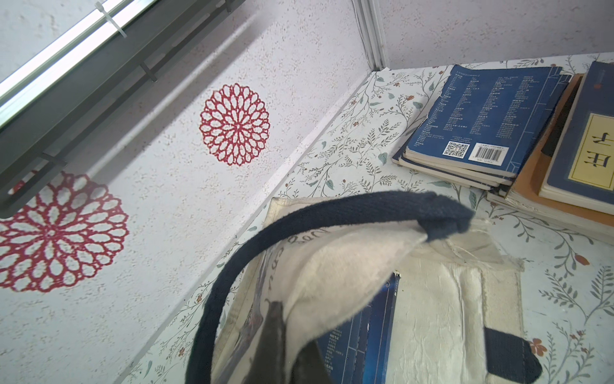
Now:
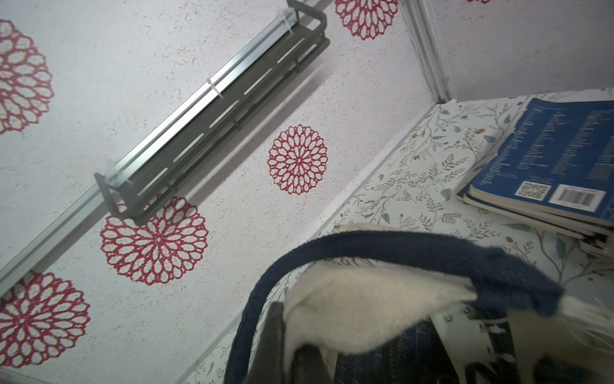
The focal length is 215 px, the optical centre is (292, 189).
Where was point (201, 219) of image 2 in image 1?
[116, 201]
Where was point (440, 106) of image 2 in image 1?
[375, 73]
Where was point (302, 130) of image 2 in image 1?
[240, 90]
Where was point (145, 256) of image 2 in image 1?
[31, 257]
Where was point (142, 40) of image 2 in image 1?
out of view
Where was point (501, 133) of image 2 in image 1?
[427, 100]
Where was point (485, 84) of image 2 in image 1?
[412, 54]
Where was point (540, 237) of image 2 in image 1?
[458, 192]
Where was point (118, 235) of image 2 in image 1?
out of view
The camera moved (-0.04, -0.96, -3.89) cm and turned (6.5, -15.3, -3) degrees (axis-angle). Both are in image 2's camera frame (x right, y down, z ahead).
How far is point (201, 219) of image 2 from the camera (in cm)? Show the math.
Match in image 1: (116, 201)
Lens distortion: small
With the camera's turn undone = (116, 201) rotated by (-6.5, 15.3, 3) degrees = (194, 215)
Disparity in x = 194 - 201 = -7 px, too small to triangulate
Depth by eye ≈ 50.9 cm
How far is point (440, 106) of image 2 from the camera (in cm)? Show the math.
Match in image 1: (375, 73)
Lens distortion: small, but non-square pixels can throw off triangulation
Depth by eye ≈ 61.0 cm
